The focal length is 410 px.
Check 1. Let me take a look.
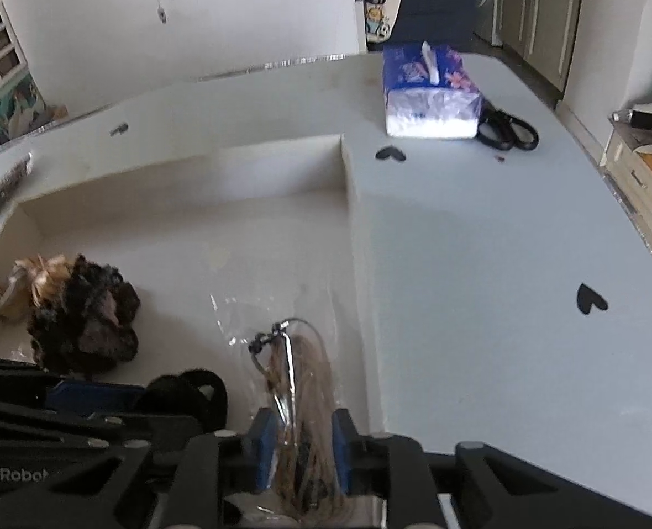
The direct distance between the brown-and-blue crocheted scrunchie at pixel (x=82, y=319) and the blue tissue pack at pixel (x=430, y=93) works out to 0.333 meters.
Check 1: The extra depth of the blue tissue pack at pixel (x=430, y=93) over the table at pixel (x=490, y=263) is 0.068 meters.
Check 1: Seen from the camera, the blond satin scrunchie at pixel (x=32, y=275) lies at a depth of 0.277 meters.
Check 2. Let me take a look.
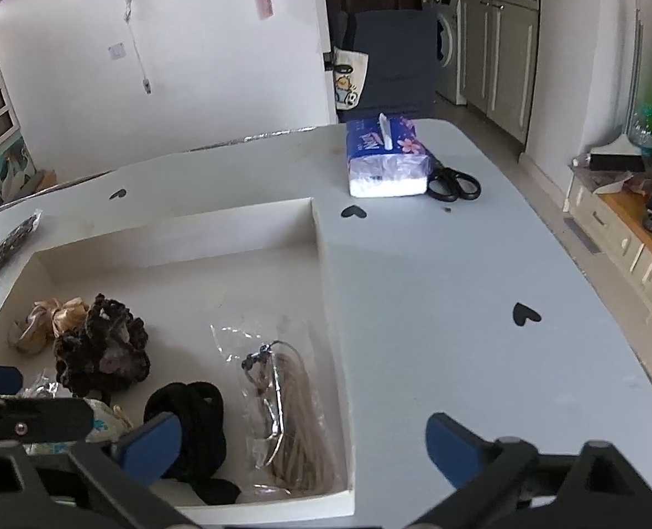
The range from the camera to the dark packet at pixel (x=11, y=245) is 0.476 meters.
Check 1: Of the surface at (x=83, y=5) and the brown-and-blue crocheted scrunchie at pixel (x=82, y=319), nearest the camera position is the brown-and-blue crocheted scrunchie at pixel (x=82, y=319).
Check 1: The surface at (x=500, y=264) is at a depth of 0.275 meters.
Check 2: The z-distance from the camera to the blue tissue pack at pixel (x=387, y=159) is 0.439 meters.
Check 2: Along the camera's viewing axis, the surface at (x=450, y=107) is 2.668 meters out.
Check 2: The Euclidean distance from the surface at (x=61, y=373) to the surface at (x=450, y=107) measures 2.893 meters.
